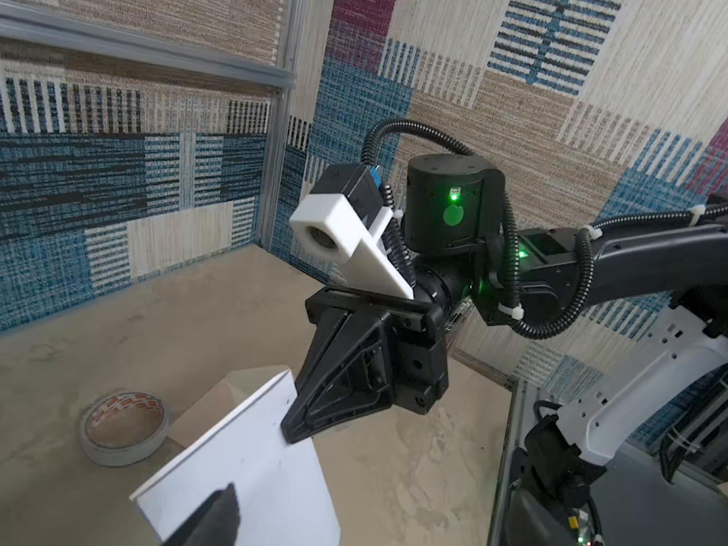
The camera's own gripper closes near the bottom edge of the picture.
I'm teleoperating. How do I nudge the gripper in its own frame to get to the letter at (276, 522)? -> left by 50 mm / down by 105 mm / forward by 68 mm
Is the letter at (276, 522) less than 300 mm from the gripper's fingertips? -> yes
